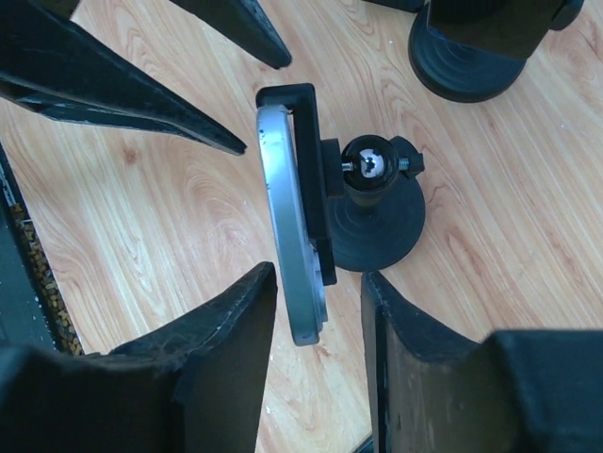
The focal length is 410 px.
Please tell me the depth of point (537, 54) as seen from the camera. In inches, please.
Roughly 14.5 in.

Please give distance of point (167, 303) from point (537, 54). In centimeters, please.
Roughly 42.7 cm.

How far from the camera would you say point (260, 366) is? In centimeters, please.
Roughly 12.2 cm.

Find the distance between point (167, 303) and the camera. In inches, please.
Roughly 15.5 in.

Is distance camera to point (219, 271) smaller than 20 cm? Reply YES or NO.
NO.

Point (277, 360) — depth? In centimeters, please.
Roughly 37.4 cm.

